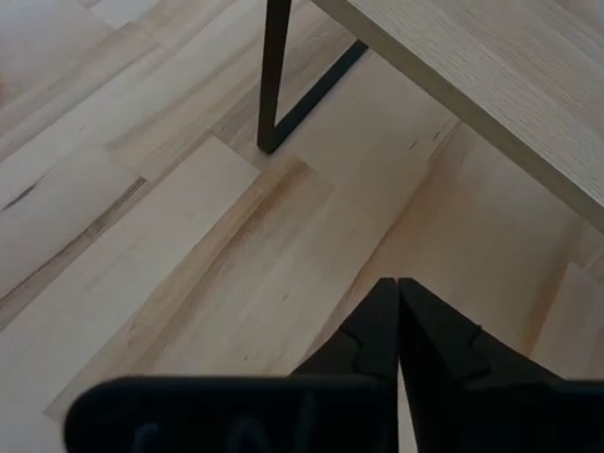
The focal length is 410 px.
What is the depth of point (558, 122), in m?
0.17
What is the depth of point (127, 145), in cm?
26.0
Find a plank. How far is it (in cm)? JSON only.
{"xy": [29, 363], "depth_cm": 21.3}
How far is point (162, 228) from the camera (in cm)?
25.2
